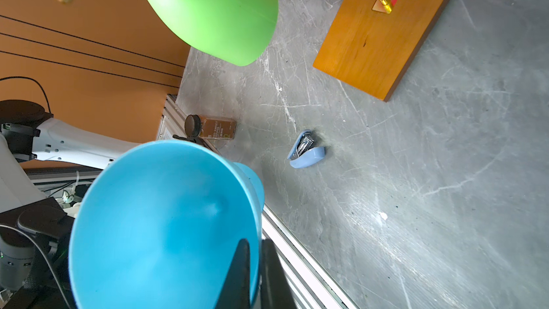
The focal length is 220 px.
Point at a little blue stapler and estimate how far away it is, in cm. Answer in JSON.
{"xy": [305, 155], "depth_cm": 34.5}
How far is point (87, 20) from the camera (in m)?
0.562
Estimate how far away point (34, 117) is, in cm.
39.0
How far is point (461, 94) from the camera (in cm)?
24.3
